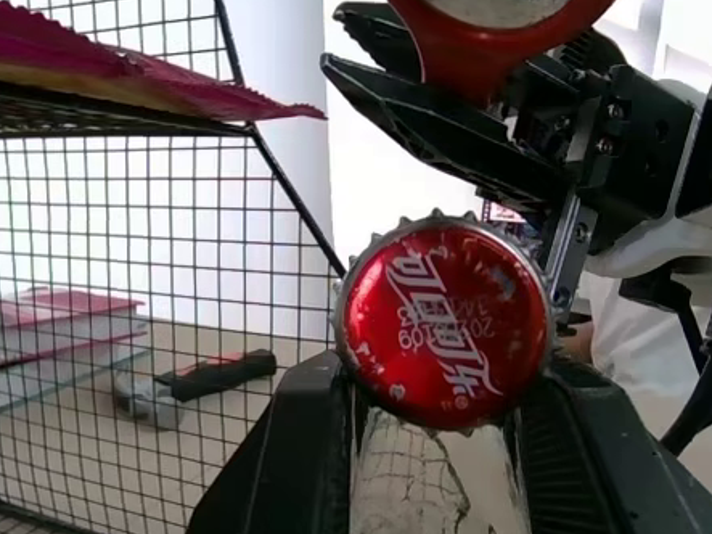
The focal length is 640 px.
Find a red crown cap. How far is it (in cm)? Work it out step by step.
Pixel: (446, 320)
Edges: (352, 265), (534, 380)
Apparent size = √((534 − 352)² + (380 − 265)²) = 215 px
True size ≈ 2.6 cm
Distance from the camera = focal length × true size ÷ apparent size = 640 × 2.6 ÷ 215 = 7.7 cm
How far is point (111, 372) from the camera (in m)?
0.568
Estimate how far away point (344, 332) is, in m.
0.076
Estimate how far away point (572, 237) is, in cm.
16.3
